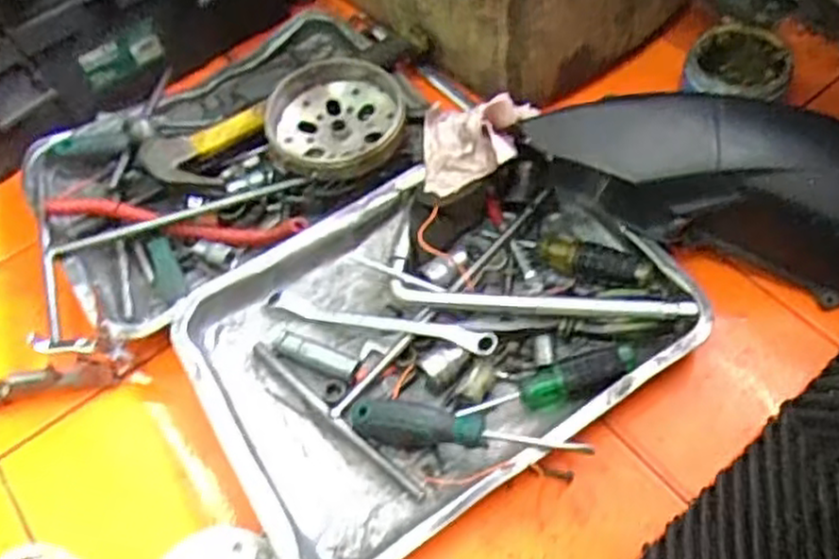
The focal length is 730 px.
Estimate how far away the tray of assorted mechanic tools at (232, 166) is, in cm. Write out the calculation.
Opposite edges: (37, 240), (412, 55)
Actual size ≈ 42.3 cm
Size in the image = sqrt((412 - 37)^2 + (240 - 55)^2) = 418 px
Depth = focal length * actual size / size in the image = 730 * 42.3 / 418 = 73.9 cm
